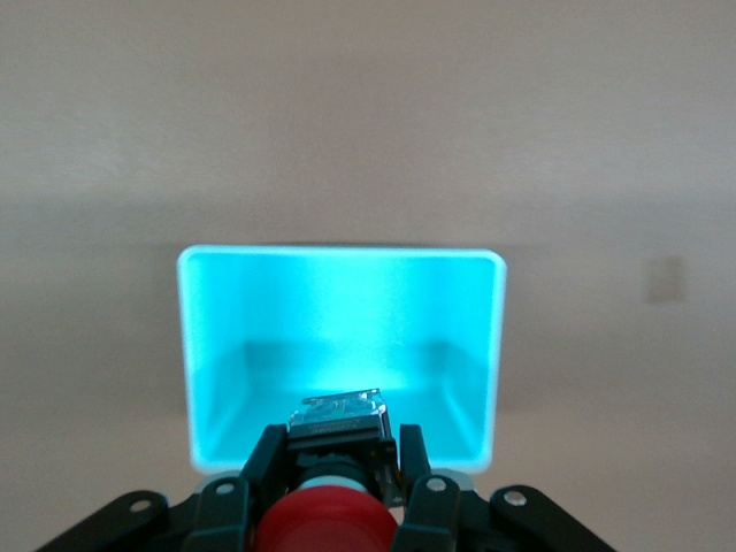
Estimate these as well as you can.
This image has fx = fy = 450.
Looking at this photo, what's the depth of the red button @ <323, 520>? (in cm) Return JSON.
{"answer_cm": 11}
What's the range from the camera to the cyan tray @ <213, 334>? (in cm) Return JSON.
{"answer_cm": 23}
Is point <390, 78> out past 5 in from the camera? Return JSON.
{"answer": true}
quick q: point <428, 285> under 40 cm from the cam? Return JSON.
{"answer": true}
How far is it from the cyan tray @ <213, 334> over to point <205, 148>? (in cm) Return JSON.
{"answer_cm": 11}
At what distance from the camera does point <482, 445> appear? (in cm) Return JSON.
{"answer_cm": 22}
